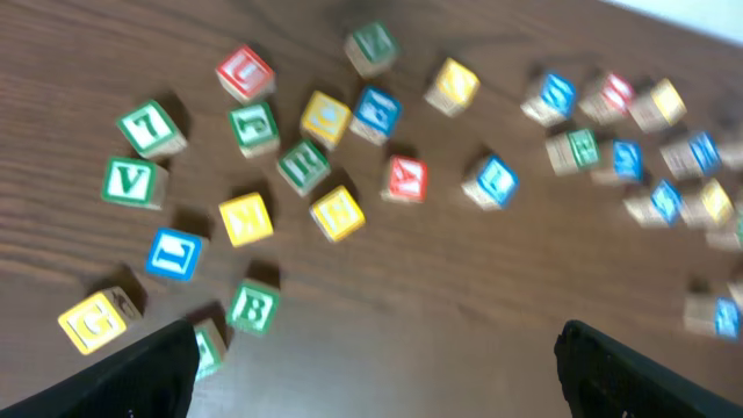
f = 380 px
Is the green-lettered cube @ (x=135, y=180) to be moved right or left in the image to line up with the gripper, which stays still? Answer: Right.
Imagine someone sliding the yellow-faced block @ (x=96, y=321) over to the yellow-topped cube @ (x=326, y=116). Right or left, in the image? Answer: Right.
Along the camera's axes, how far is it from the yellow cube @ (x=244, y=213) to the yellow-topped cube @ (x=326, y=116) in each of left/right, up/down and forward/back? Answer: Right: 57 mm, up: 74 mm, forward: 20 mm.
